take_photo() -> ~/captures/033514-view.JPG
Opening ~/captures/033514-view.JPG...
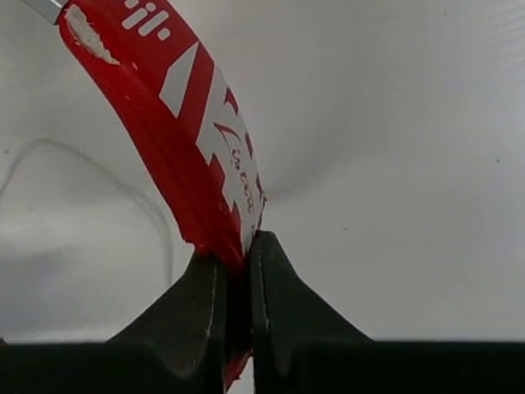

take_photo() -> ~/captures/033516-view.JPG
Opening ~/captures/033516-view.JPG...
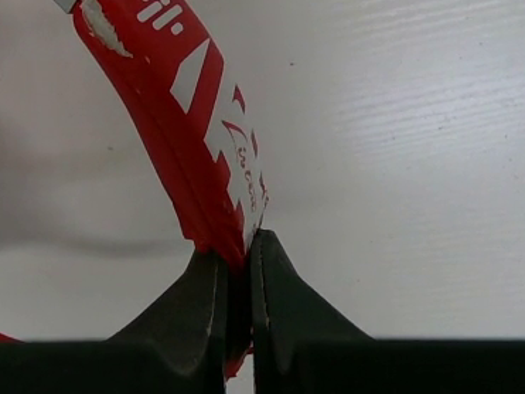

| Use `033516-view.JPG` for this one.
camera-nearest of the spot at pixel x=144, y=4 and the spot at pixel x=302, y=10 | the spot at pixel x=144, y=4 |
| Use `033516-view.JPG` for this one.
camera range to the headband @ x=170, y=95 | 10.1 centimeters |
